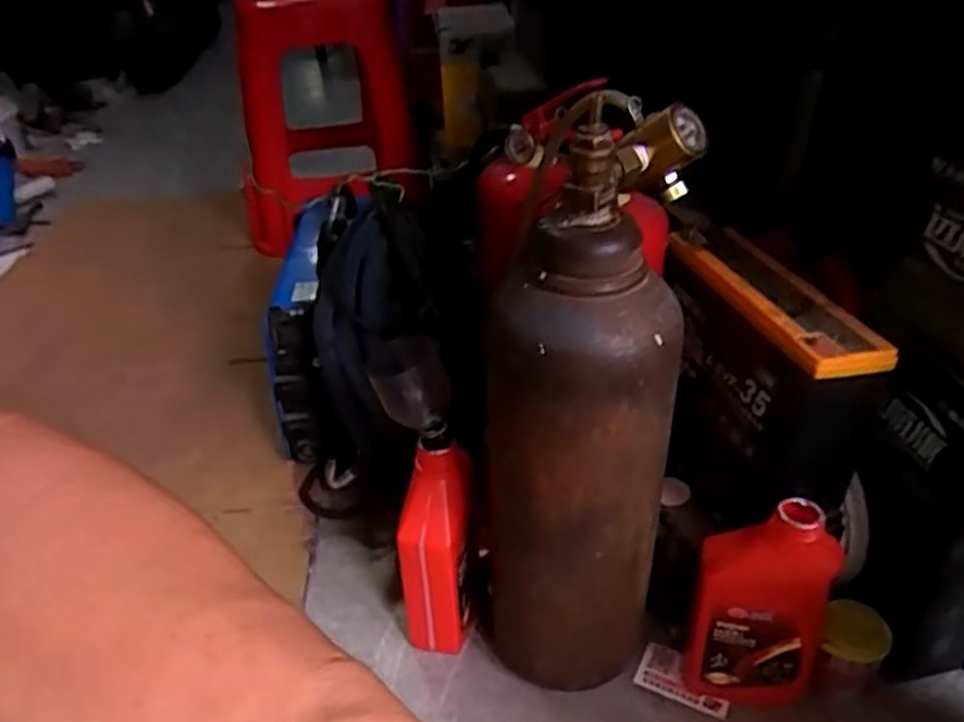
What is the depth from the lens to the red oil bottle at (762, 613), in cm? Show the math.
Edges: (792, 497), (757, 705)
Real size across the view: about 18.6 cm
Size in the image = sqrt((792 - 757)^2 + (705 - 497)^2) = 211 px
Focal length: about 780 px
Distance = focal length * real size / size in the image = 780 * 18.6 / 211 = 68.8 cm
